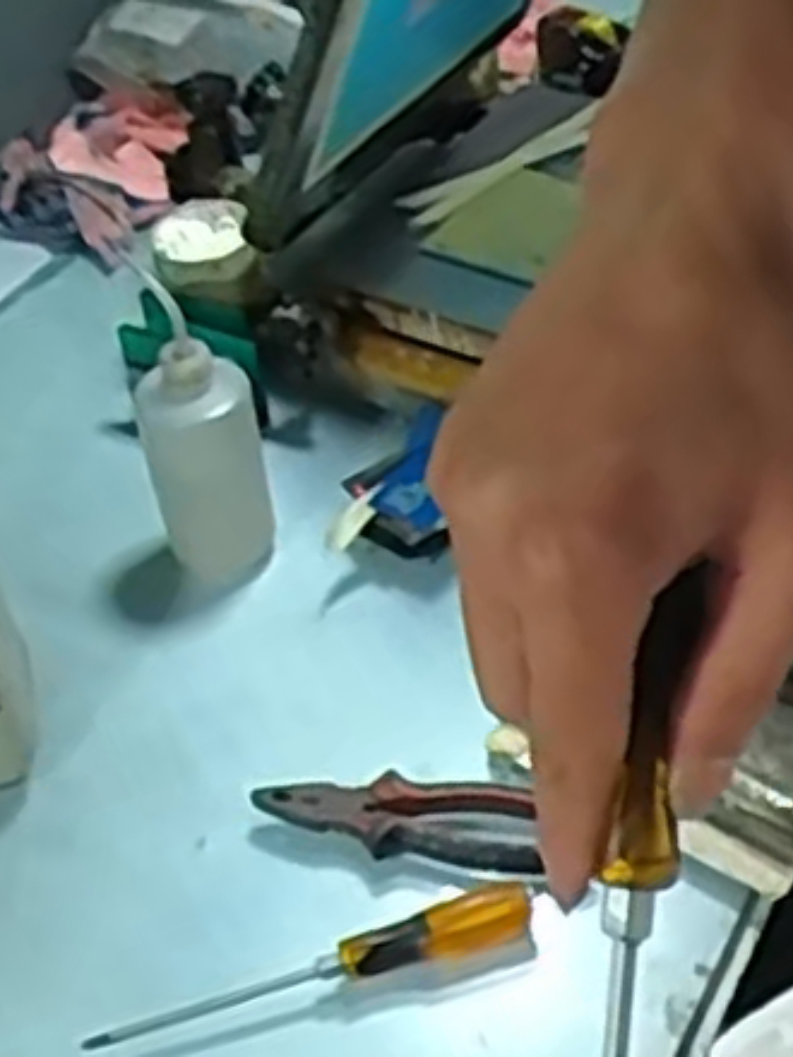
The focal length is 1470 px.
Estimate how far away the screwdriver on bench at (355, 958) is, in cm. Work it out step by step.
Edge pixels: (83, 1050), (533, 899)
True span ≈ 25.2 cm
Apparent span = √((533 - 83)² + (1050 - 899)²) = 475 px
Distance from the camera = focal length × true span / apparent span = 1470 × 25.2 / 475 = 78.0 cm
